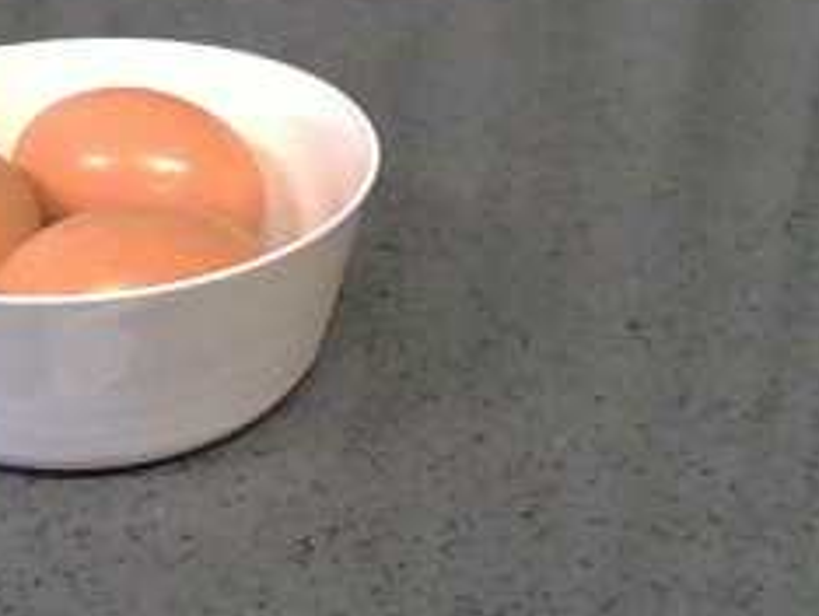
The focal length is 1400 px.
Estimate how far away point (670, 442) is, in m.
0.27
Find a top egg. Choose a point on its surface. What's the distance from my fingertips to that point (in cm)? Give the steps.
Where the fingertips would meet: at (343, 613), depth: about 10.0 cm
Top egg: at (117, 145), depth: about 29.3 cm
Ahead = object depth - fingertip depth = 29.3 - 10.0 = 19.3 cm
Right of the fingertips: about -3.2 cm
Down from the fingertips: about -5.5 cm
Distance = sqrt(ahead^2 + right^2 + down^2) = sqrt(19.3^2 + (-3.2)^2 + (-5.5)^2) = 20.3 cm
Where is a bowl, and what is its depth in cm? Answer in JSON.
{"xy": [134, 372], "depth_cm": 23.6}
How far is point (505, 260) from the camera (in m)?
0.33
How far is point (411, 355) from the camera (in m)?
0.29
